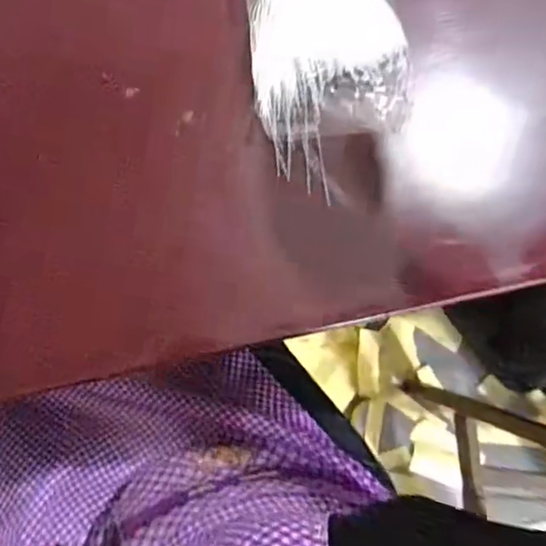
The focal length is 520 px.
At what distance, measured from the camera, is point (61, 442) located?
580 millimetres

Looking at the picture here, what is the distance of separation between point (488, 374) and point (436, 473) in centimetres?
24.1

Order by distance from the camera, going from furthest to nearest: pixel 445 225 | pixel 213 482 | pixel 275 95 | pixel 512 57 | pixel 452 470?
pixel 452 470 > pixel 445 225 > pixel 512 57 > pixel 213 482 > pixel 275 95

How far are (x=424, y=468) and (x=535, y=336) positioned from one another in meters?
0.340

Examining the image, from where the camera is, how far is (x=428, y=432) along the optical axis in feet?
4.000

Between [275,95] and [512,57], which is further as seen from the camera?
[512,57]

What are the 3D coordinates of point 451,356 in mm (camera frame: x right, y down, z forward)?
(359, 161, 1283)

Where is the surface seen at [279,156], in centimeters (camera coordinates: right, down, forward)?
(0.2, -10.1, 44.5)

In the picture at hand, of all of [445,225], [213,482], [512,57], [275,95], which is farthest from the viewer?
[445,225]

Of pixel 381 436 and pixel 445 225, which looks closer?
pixel 445 225

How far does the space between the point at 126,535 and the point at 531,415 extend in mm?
1041

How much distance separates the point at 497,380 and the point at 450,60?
78.5 centimetres

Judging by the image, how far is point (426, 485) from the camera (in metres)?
1.191

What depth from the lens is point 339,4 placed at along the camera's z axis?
0.464 m

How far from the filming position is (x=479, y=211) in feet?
2.363

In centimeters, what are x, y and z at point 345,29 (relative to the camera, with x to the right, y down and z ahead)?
(6.1, -21.7, 46.0)

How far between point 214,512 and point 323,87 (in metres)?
0.361

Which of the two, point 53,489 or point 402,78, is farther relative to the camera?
point 53,489

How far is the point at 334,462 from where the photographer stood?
21.16 inches

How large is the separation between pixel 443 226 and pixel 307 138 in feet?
1.189

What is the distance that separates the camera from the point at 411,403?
1253 millimetres

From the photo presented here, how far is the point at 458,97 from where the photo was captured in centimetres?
69.9

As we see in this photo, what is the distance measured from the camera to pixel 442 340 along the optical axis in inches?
49.86
